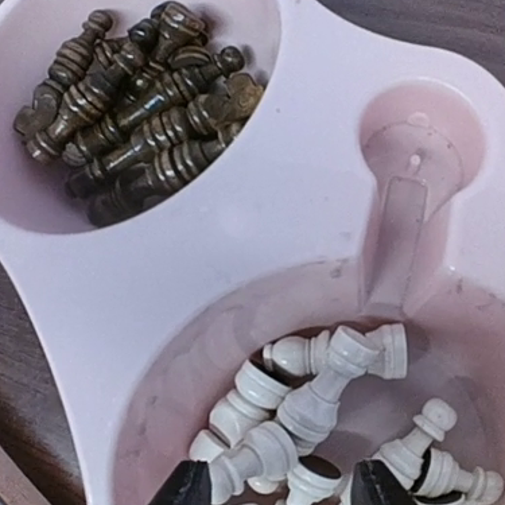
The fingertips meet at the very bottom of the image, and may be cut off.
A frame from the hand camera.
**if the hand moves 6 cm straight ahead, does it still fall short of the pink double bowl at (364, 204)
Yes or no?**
no

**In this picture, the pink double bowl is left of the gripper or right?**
right

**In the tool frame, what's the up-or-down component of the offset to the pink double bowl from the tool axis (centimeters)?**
up 5.2 cm

